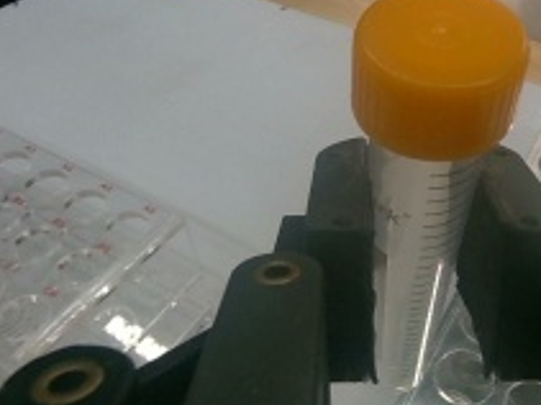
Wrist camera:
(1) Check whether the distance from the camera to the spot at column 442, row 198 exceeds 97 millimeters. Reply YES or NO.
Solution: NO.
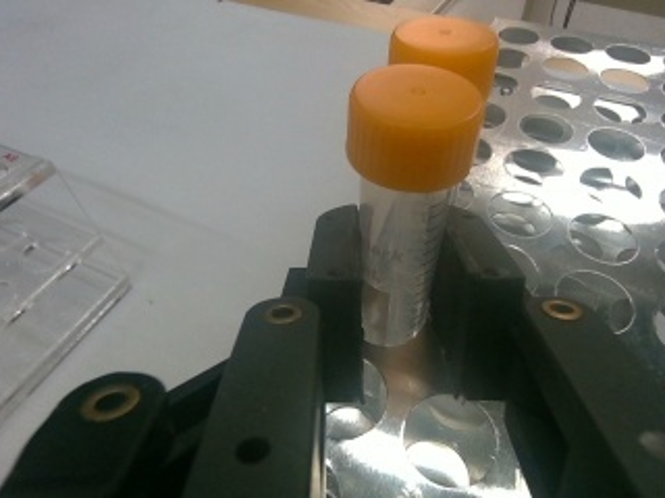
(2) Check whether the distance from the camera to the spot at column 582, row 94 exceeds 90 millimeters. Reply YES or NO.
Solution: YES.
